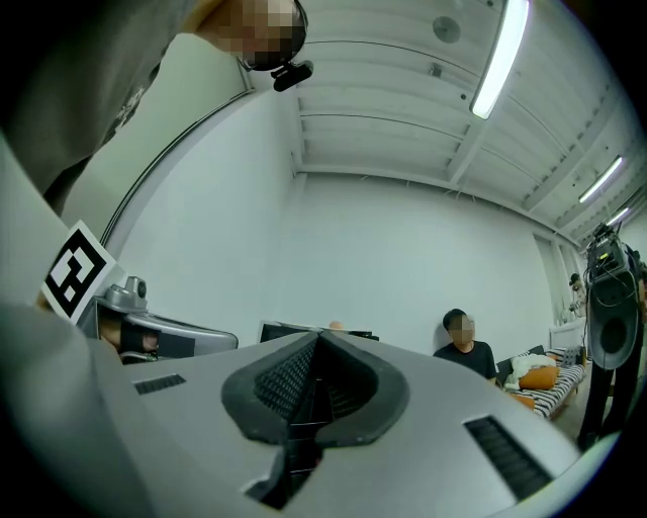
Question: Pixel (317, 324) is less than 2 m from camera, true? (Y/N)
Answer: Y

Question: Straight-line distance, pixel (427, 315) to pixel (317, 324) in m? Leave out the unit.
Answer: 0.916

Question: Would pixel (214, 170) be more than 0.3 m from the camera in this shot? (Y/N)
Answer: Y

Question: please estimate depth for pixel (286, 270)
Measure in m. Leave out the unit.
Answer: 1.316

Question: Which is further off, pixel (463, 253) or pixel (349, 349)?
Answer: pixel (463, 253)

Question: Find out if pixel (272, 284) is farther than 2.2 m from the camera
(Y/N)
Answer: N

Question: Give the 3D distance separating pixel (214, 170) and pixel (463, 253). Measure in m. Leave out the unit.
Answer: 2.130

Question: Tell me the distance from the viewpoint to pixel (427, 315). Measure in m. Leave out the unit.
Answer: 1.084

